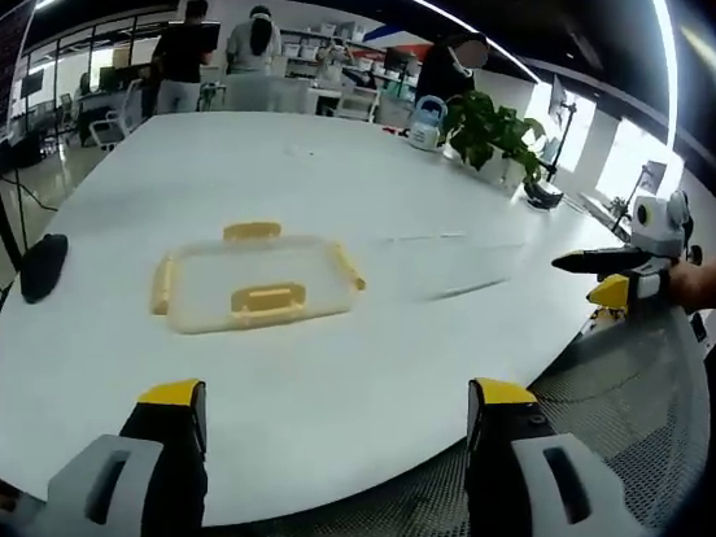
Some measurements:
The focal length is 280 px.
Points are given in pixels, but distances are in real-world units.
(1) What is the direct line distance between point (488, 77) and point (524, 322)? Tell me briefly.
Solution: My estimate is 667.3cm.
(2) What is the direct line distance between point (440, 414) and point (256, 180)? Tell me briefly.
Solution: My estimate is 43.2cm.
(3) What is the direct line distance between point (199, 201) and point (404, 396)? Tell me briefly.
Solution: My estimate is 36.2cm.
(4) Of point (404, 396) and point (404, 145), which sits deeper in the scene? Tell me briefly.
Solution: It would be point (404, 145).
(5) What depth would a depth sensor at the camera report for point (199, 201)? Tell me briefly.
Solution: Looks like 34.4cm.
